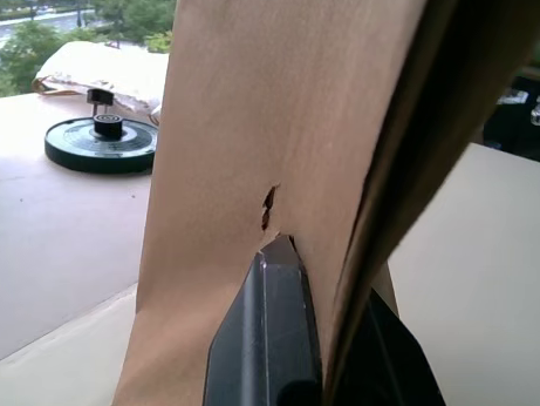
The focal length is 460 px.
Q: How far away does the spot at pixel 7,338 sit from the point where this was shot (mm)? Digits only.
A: 226
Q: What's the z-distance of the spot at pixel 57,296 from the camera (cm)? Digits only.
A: 26.1
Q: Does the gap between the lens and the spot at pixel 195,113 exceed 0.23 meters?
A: no
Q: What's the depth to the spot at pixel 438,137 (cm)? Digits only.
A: 6.6
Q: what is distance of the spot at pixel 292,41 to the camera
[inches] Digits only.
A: 4.4
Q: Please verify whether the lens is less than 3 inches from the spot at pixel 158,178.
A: no
